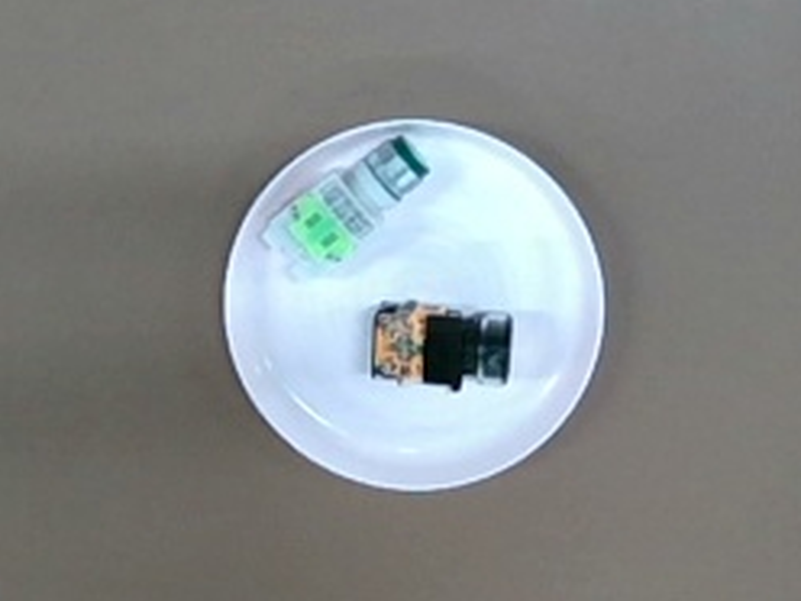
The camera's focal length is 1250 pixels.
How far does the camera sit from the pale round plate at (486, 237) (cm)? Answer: Approximately 61.6 centimetres
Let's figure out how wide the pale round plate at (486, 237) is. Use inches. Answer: Approximately 7.3 inches
